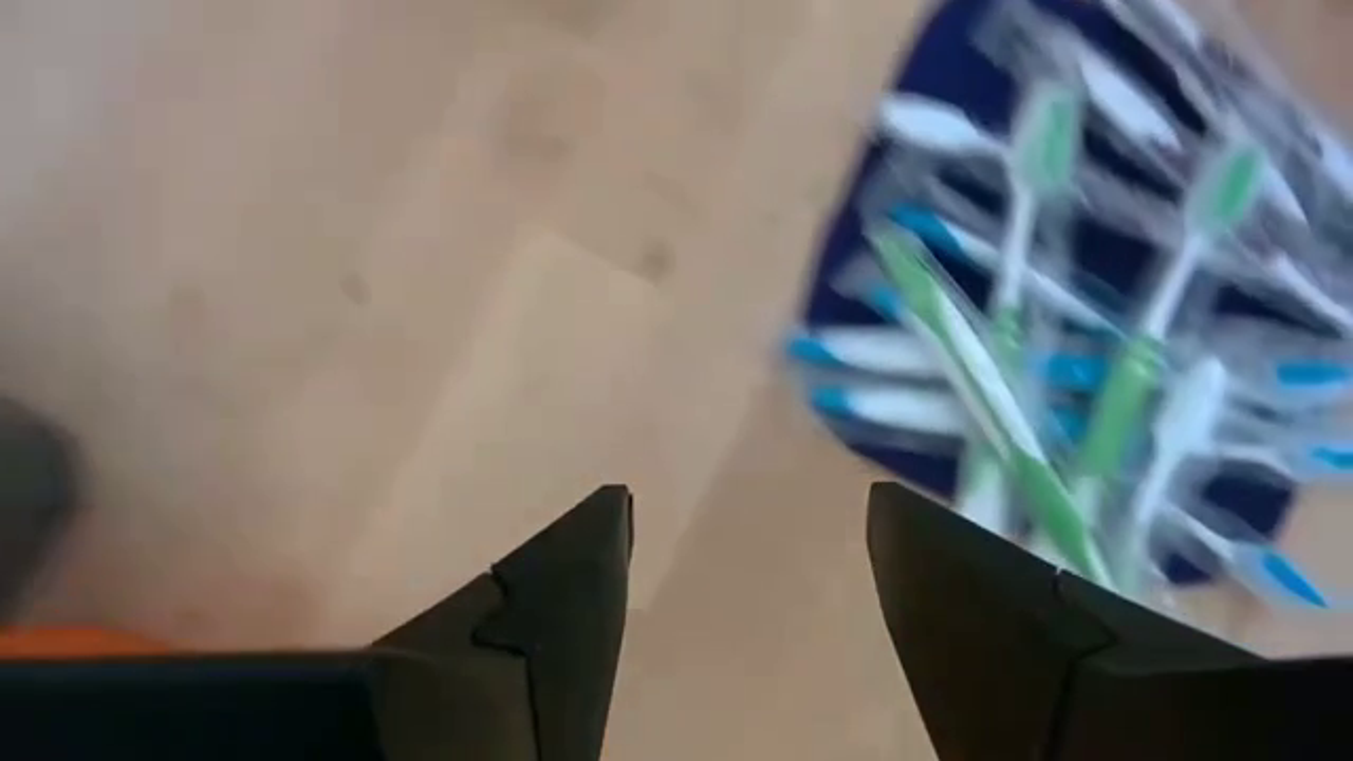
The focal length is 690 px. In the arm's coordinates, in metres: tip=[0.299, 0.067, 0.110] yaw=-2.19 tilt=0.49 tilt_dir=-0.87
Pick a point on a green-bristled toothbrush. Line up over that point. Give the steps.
Green-bristled toothbrush: at (1229, 187)
Spot straight below the gripper: (667, 491)
Gap right in the image ≈ 0.203 m
Gap up in the image ≈ 0.108 m
Image right, in the arm's axes = (cos(yaw), sin(yaw)) = (cos(-2.19), sin(-2.19)) = (-0.580, -0.814)
Image up, in the arm's axes = (-sin(yaw), cos(yaw)) = (0.814, -0.580)
Move = gap right × image right + gap up × image up = 0.203 × (-0.580, -0.814) + 0.108 × (0.814, -0.580) = (-0.030, -0.228) m
Target = tip + move = (0.299, 0.067) + (-0.030, -0.228) = (0.269, -0.161) m
Distance to move = √((-0.030)² + (-0.228)²) = 0.230 m
Lined up to begin with (within 0.02 m)? 0.230 ≥ 0.02, so no
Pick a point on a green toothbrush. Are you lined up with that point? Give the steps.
Green toothbrush: at (1045, 136)
Spot straight below the gripper: (667, 491)
Gap right in the image ≈ 0.134 m
Gap up in the image ≈ 0.124 m
Image right, in the arm's axes = (cos(yaw), sin(yaw)) = (cos(-2.19), sin(-2.19)) = (-0.580, -0.814)
Image up, in the arm's axes = (-sin(yaw), cos(yaw)) = (0.814, -0.580)
Move = gap right × image right + gap up × image up = 0.134 × (-0.580, -0.814) + 0.124 × (0.814, -0.580) = (0.023, -0.181) m
Target = tip + move = (0.299, 0.067) + (0.023, -0.181) = (0.322, -0.114) m
Distance to move = √(0.023² + (-0.181)²) = 0.182 m
Lined up (within 0.02 m)? 0.182 ≥ 0.02, so no
